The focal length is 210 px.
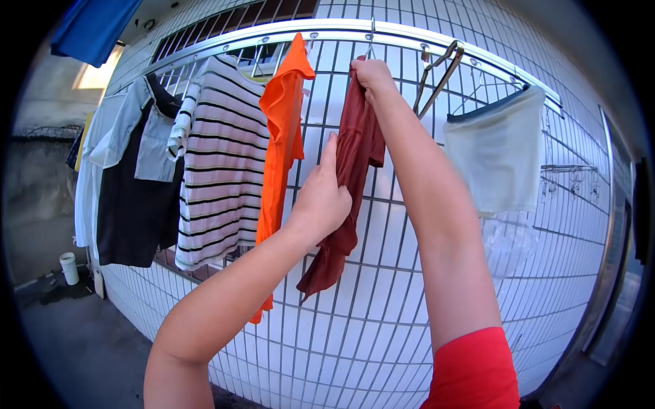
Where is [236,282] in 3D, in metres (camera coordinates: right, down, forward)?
(-0.088, 0.070, 0.184)

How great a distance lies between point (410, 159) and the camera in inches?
9.10

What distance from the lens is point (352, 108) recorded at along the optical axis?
28.3cm

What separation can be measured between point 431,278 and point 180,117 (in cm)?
45.1

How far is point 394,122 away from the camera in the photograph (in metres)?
0.25

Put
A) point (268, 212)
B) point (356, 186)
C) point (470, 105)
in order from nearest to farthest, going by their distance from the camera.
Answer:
point (268, 212), point (356, 186), point (470, 105)

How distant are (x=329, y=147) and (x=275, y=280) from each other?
182 millimetres

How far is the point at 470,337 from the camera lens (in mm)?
129

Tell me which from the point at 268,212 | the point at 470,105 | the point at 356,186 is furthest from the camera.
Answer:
the point at 470,105

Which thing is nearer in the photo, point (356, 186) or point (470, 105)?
point (356, 186)

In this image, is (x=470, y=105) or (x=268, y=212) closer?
(x=268, y=212)

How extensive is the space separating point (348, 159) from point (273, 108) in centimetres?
12.5

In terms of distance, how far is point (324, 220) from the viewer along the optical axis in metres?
0.23

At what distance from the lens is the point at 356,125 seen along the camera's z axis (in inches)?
11.29

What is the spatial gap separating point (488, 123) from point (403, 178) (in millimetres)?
327

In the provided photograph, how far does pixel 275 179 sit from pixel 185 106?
23.0 cm

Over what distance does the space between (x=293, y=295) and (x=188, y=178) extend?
66.5 centimetres

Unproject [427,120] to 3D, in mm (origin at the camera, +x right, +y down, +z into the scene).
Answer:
(392, -352, 704)

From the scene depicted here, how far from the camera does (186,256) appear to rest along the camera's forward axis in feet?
1.18

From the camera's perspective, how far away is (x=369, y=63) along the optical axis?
10.40 inches

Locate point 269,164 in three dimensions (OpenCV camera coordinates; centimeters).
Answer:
(-8.2, -6.6, 28.8)

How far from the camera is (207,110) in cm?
35.8
